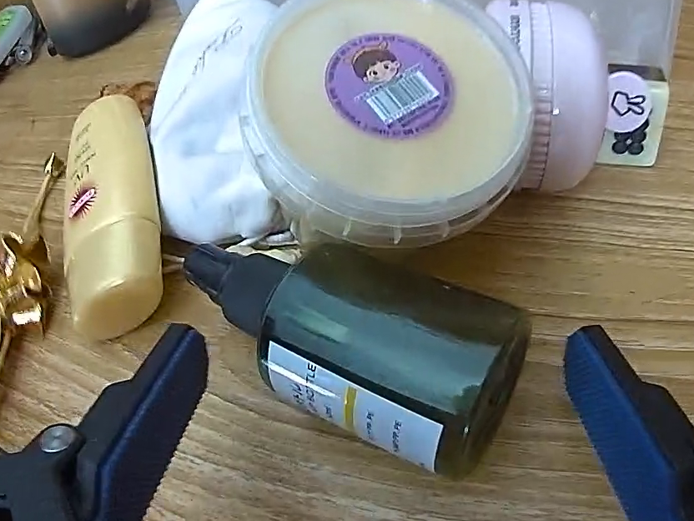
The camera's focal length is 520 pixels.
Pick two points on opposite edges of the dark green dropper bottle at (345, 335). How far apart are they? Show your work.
True size: about 3.6 cm
Edge pixels: (316, 415), (374, 257)
Apparent size = sqrt((374 - 316)^2 + (415 - 257)^2) = 168 px
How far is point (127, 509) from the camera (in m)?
0.063
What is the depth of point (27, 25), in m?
0.376
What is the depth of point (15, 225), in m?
0.209
